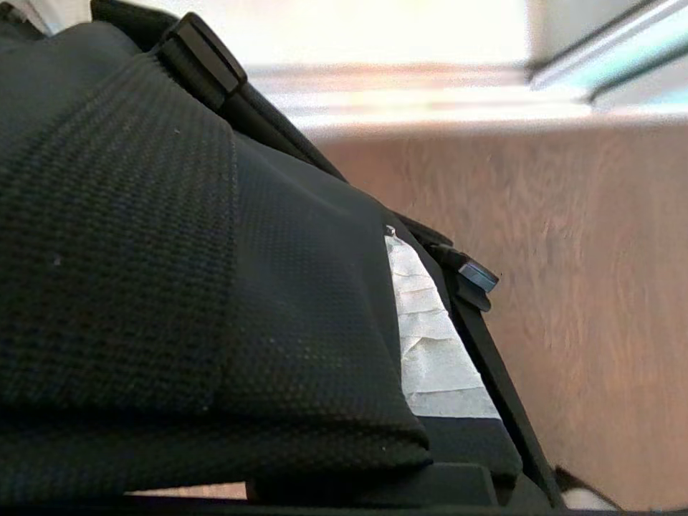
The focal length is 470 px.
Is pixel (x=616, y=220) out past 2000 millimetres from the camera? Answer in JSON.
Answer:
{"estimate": false}
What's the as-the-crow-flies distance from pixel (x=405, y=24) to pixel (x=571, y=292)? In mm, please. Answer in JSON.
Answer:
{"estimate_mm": 611}
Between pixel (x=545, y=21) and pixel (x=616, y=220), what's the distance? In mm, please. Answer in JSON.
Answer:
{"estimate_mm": 427}
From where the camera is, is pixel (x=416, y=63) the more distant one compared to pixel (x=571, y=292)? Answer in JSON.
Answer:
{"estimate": false}
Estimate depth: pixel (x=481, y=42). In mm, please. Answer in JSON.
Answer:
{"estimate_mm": 850}
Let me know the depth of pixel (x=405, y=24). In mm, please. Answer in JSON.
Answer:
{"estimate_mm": 811}
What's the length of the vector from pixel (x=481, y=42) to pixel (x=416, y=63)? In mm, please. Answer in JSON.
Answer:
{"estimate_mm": 133}
